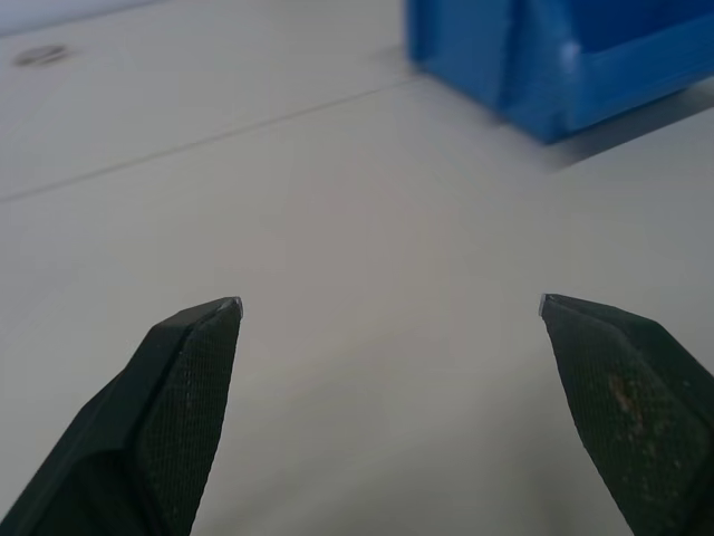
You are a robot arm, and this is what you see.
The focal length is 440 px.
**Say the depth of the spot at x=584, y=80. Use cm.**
19.0 centimeters.

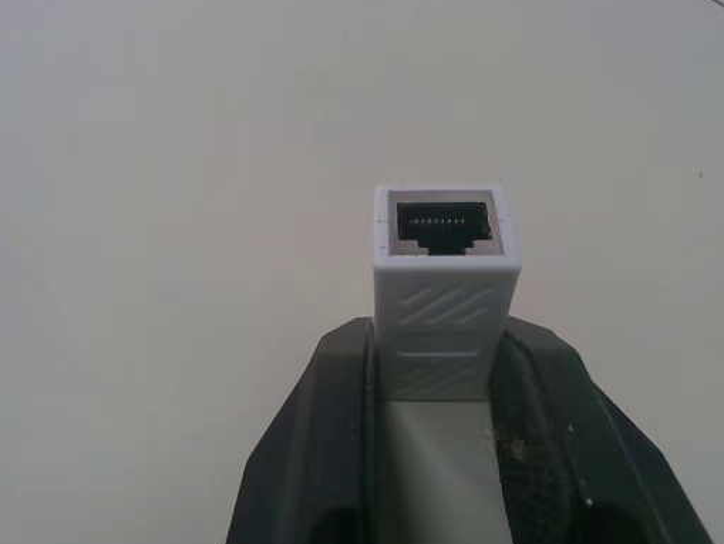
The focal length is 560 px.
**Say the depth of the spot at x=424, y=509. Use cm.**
8.6 centimeters.

